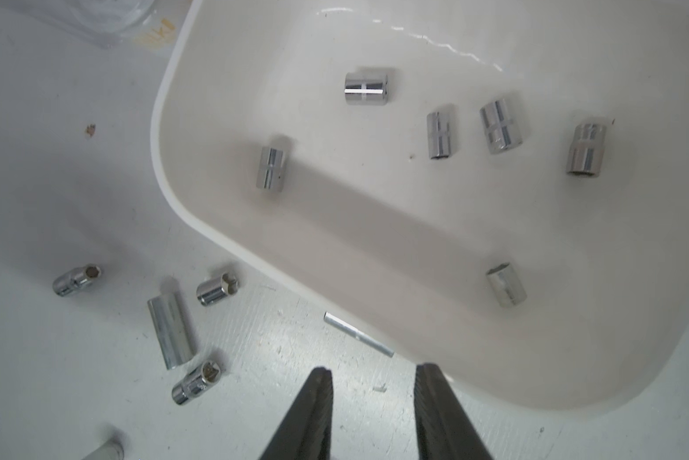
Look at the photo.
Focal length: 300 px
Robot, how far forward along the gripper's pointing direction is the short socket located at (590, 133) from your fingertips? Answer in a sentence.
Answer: The fingertips would draw even with the short socket located at (590, 133) after a forward move of 4.1 in.
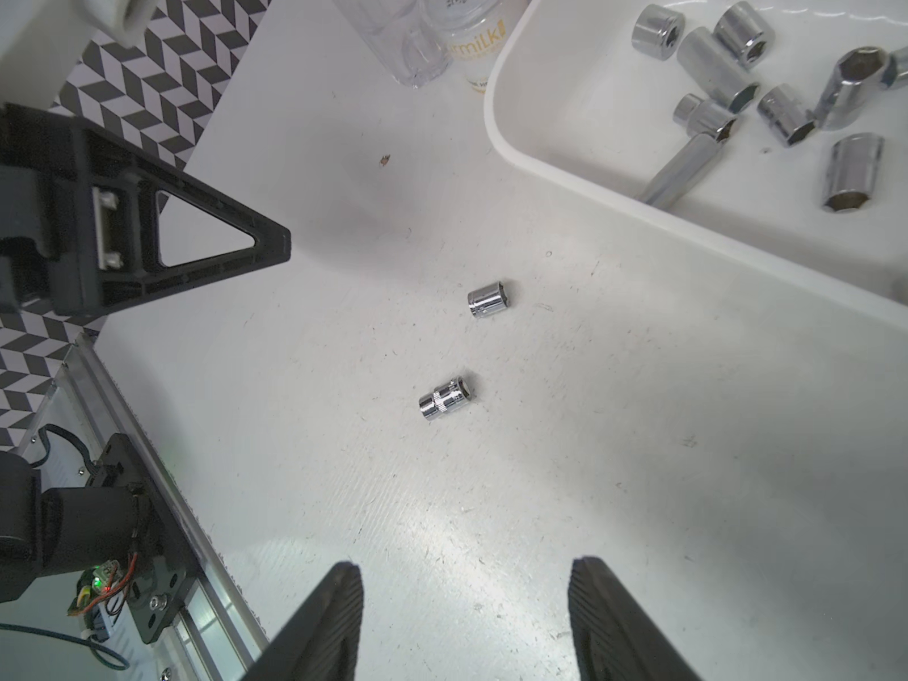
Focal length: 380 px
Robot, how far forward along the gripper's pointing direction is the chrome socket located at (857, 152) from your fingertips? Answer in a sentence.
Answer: The fingertips would draw even with the chrome socket located at (857, 152) after a forward move of 5.0 in.
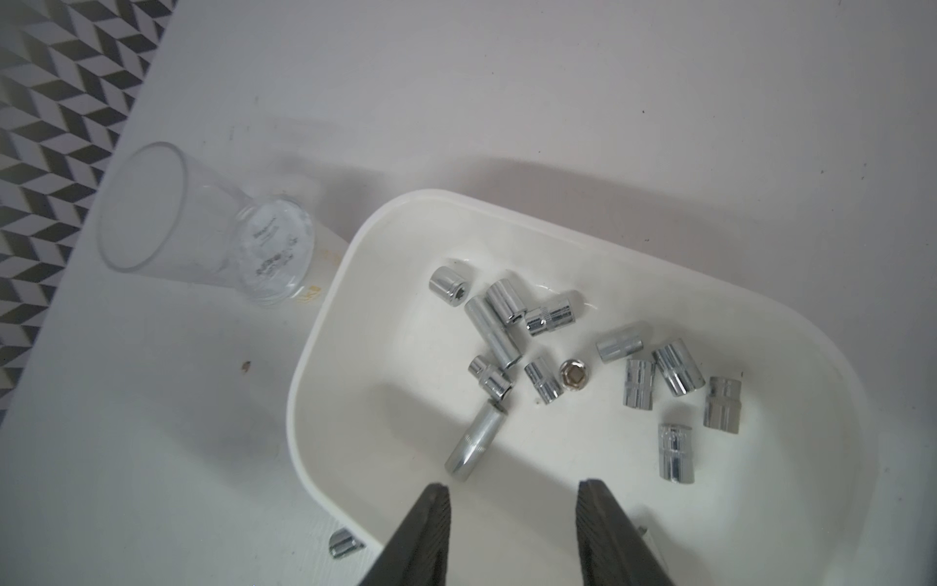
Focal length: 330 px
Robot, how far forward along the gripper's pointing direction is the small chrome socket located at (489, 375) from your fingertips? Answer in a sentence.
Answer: The fingertips would draw even with the small chrome socket located at (489, 375) after a forward move of 4.1 in.
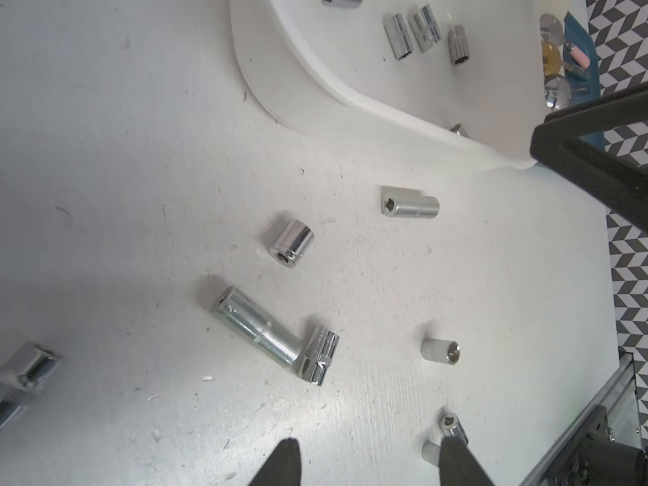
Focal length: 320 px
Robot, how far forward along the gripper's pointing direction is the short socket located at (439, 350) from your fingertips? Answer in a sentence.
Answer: The fingertips would draw even with the short socket located at (439, 350) after a forward move of 4.9 in.
